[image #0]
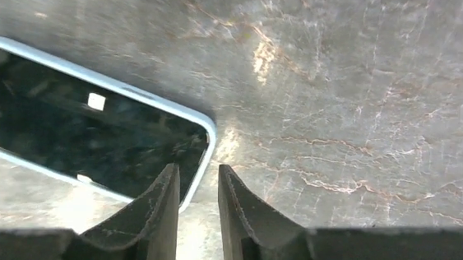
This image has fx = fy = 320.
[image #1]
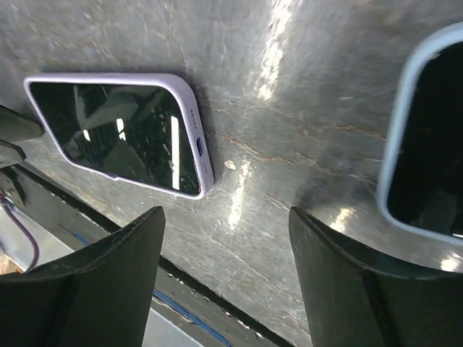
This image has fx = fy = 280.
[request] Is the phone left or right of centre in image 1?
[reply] Left.
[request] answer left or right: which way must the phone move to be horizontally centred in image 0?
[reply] Right.
